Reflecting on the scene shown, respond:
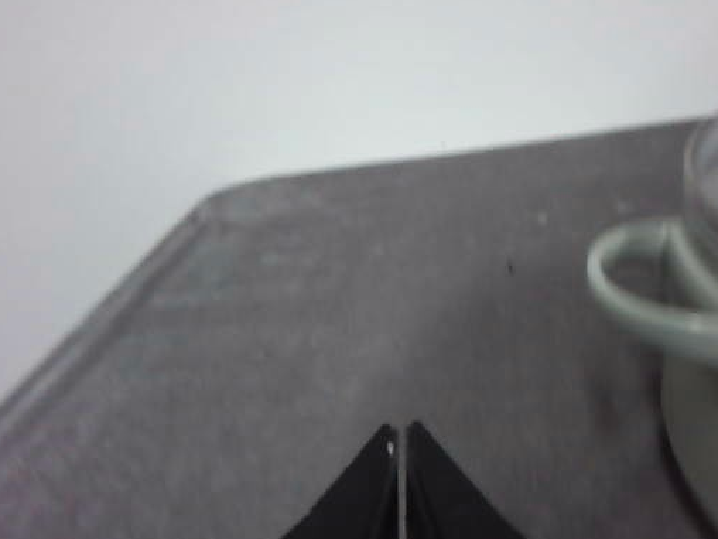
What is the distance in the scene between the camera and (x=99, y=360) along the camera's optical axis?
492mm

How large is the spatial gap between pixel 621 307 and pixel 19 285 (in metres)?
0.805

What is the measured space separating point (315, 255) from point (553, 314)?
238 mm

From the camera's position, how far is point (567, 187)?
589 millimetres

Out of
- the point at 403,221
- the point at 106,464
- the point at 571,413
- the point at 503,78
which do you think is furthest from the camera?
the point at 503,78

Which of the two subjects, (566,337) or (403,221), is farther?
(403,221)

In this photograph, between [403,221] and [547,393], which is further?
[403,221]

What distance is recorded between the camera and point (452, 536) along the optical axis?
8.3 cm

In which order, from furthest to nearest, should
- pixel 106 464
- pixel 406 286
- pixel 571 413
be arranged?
pixel 406 286, pixel 106 464, pixel 571 413

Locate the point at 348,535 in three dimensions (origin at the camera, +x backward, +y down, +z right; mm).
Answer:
(-85, 35, -1)

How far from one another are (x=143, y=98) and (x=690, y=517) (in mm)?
710

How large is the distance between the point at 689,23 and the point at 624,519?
1.841 ft

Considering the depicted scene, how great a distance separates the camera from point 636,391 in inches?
13.11

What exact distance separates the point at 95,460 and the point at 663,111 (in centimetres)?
63.7

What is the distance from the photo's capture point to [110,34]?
2.458ft

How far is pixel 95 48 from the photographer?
2.484 feet

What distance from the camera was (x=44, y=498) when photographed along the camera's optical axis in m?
0.365

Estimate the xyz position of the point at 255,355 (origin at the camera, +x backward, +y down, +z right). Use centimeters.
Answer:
(-44.9, 6.0, -7.1)

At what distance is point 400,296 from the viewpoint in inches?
18.80

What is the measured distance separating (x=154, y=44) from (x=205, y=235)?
0.231 m

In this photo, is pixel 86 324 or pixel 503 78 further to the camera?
pixel 503 78

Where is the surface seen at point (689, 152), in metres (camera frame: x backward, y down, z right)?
(-0.235, -0.044, 0.124)

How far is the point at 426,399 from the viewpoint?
366 millimetres
